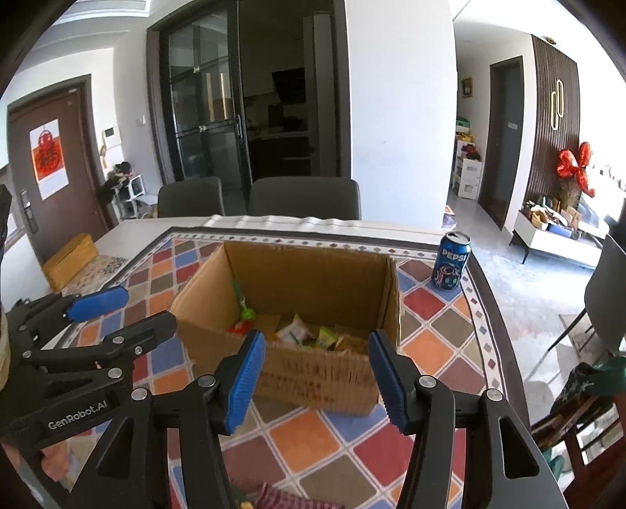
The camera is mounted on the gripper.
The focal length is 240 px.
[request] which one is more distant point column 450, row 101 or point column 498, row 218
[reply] My answer is point column 498, row 218.
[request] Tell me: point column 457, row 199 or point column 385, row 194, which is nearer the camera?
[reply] Pretty sure it's point column 385, row 194.
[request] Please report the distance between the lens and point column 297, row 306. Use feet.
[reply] Roughly 1.2 ft from the viewpoint.
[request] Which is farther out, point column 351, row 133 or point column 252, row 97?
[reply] The farther one is point column 252, row 97.
